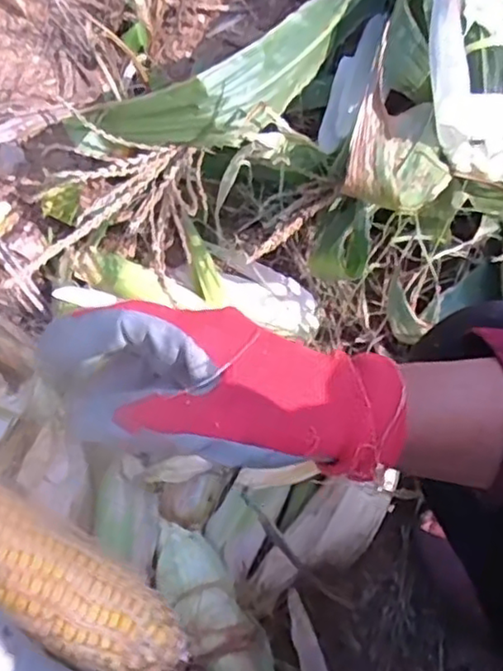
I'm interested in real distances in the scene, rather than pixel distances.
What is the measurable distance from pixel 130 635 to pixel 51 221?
0.769 metres

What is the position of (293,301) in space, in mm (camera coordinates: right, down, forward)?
(54, -44, 839)

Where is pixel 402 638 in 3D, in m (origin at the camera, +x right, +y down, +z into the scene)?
(0.159, 0.319, 0.708)

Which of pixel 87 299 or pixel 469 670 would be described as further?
pixel 87 299

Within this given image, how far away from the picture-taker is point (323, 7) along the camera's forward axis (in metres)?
0.914

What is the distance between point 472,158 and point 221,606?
538mm

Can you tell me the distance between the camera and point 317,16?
890 mm

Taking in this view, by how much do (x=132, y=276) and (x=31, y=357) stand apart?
0.532 ft

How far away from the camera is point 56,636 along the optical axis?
0.283 m

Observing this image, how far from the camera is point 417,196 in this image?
0.675 m

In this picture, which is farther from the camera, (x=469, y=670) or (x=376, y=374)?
(x=469, y=670)

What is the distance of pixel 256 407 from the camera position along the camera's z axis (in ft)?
0.899

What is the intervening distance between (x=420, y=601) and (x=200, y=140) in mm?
586

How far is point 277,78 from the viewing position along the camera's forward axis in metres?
0.796

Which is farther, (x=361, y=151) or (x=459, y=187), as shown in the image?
(x=459, y=187)

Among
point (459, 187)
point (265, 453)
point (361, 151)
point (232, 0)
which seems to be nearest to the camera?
point (265, 453)

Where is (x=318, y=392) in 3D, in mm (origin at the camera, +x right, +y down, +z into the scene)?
(29, 24, 282)

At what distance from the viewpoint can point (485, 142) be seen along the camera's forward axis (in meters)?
0.716

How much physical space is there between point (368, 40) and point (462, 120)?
355mm

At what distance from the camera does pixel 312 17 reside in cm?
87.7

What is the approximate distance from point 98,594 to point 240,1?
1231 mm

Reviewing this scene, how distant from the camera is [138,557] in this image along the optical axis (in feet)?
2.157

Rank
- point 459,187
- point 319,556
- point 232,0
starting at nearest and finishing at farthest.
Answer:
point 319,556, point 459,187, point 232,0
